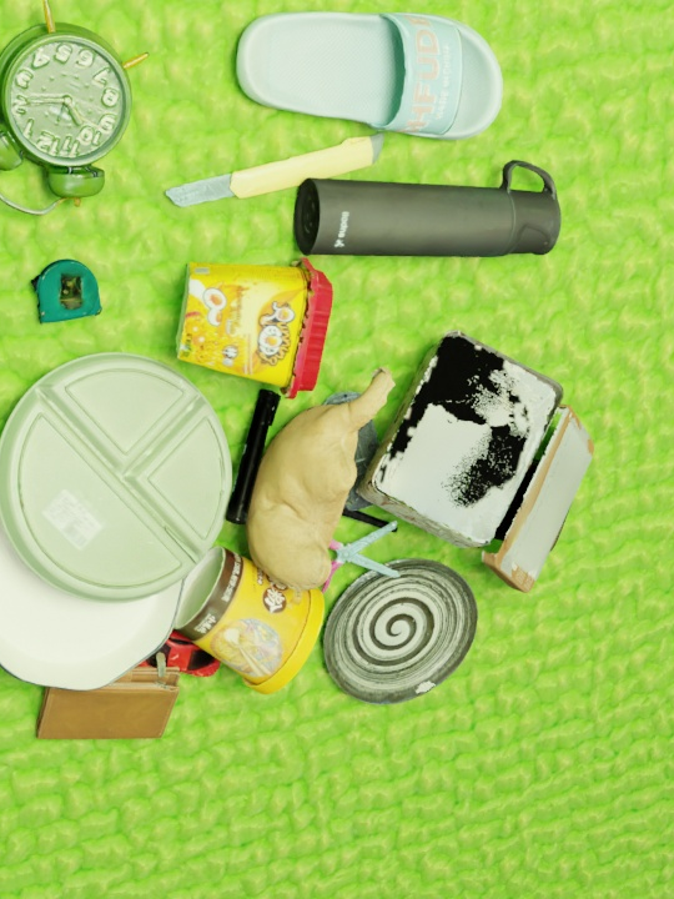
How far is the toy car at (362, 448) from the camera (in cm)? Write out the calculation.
Edges: (344, 391), (367, 508)
Physical span ≈ 11.8 cm
Apparent span = √((367 - 344)² + (508 - 391)²) = 119 px
Focal length ≈ 1150 px
Distance = focal length · physical span / apparent span = 1150 · 11.8 / 119 = 114.0 cm
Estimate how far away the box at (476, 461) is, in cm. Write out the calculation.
Edges: (396, 418), (569, 513)
Physical span ≈ 19.2 cm
Apparent span = √((569 - 396)² + (513 - 418)²) = 197 px
Distance = focal length · physical span / apparent span = 1150 · 19.2 / 197 = 112.1 cm
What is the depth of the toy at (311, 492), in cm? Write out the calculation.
Edges: (380, 368), (305, 590)
Physical span ≈ 21.7 cm
Apparent span = √((380 - 305)² + (590 - 368)²) = 234 px
Distance = focal length · physical span / apparent span = 1150 · 21.7 / 234 = 106.6 cm
